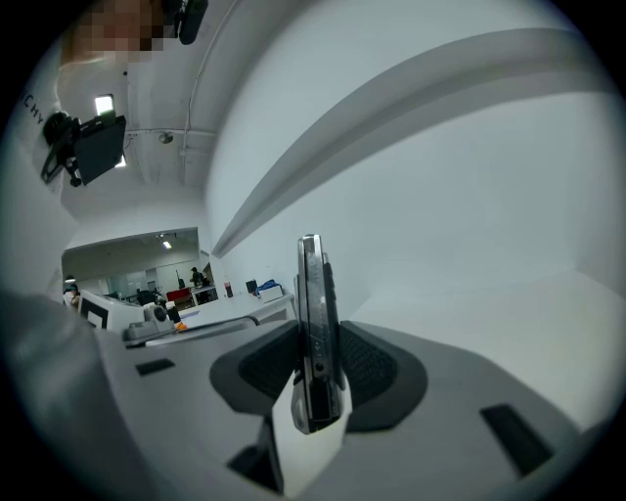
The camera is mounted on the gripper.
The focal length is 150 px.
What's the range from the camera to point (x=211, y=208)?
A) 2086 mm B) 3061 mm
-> A
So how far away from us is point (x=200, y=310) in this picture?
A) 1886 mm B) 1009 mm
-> B
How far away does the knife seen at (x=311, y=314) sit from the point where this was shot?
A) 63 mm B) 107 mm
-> B
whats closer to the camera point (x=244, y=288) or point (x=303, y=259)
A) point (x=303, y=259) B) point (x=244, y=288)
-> A
